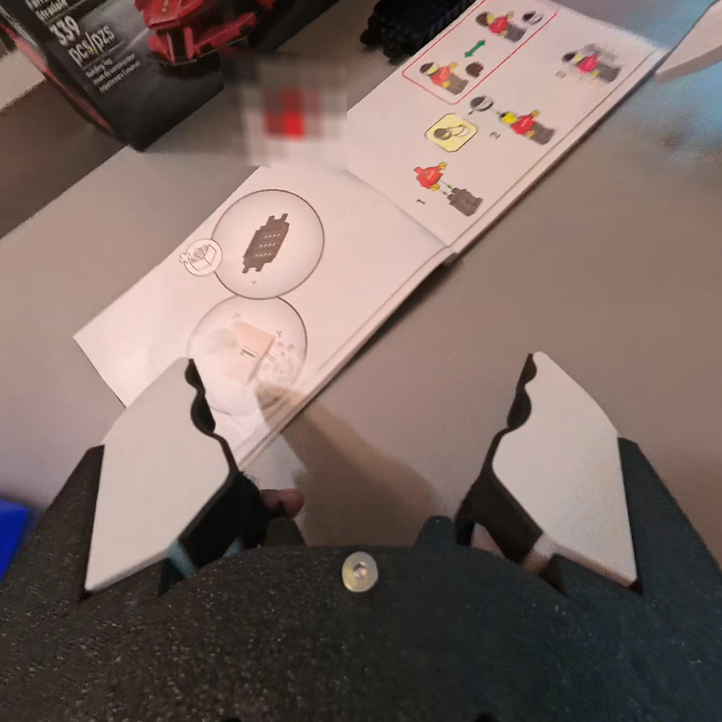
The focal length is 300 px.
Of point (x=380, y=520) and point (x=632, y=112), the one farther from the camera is point (x=632, y=112).
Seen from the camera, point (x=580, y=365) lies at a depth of 0.14 m.
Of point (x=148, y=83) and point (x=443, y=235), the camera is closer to point (x=443, y=235).
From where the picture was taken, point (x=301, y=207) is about 0.19 m away.
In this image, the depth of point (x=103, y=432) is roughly 0.16 m.
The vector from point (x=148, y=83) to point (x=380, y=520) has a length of 0.30 m.
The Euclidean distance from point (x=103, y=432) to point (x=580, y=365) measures 0.25 m.
